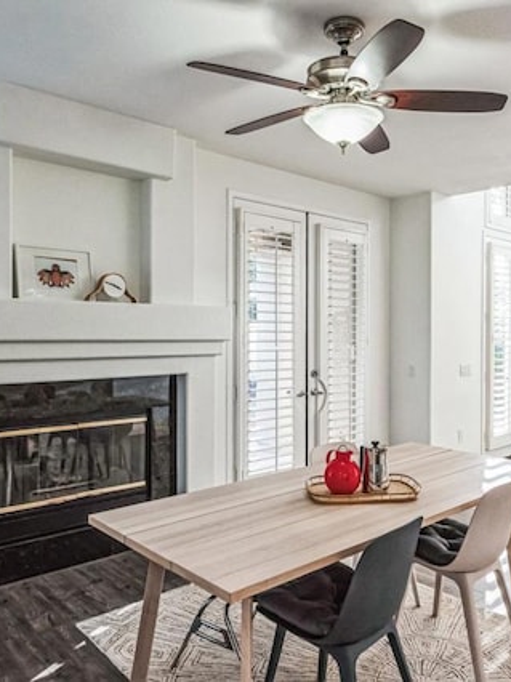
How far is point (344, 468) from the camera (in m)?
2.275
